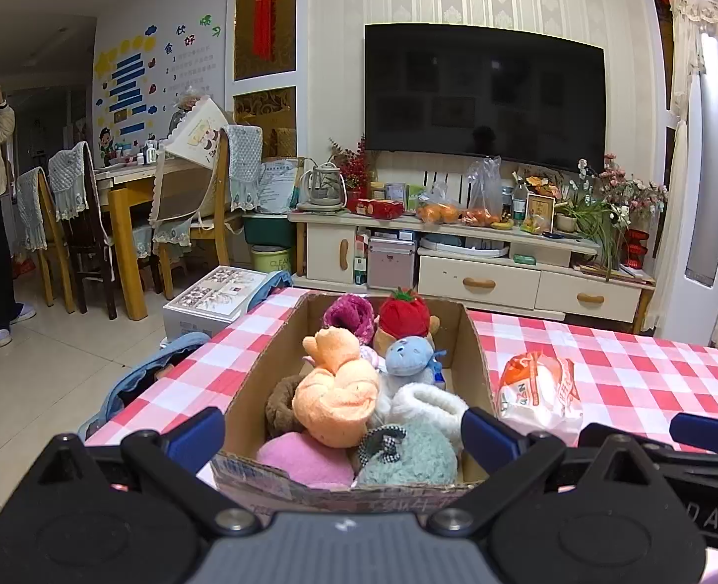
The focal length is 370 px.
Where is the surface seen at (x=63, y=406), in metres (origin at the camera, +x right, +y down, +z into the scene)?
(-0.999, 0.363, 0.915)

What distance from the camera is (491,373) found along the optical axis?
1.517 feet

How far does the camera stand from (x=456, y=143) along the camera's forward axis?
149.9 cm

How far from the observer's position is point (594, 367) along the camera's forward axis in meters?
0.468

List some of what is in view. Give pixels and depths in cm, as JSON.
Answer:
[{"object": "cardboard box", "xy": [474, 368], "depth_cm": 34.7}]

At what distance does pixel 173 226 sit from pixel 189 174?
0.907ft

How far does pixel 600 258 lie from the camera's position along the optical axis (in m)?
1.322

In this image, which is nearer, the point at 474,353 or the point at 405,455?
the point at 405,455

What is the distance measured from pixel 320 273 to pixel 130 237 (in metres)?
0.866

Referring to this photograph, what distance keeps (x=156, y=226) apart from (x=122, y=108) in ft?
4.756

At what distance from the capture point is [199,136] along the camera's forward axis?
134.9 centimetres

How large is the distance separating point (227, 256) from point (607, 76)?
1954mm

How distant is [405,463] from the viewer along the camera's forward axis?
23.7cm

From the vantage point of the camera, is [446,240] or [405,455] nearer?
[405,455]

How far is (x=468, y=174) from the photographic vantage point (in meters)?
1.487

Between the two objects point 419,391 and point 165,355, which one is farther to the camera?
point 165,355

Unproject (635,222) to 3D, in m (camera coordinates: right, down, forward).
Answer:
(1.282, -0.352, 1.348)

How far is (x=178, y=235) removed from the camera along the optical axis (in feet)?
4.967
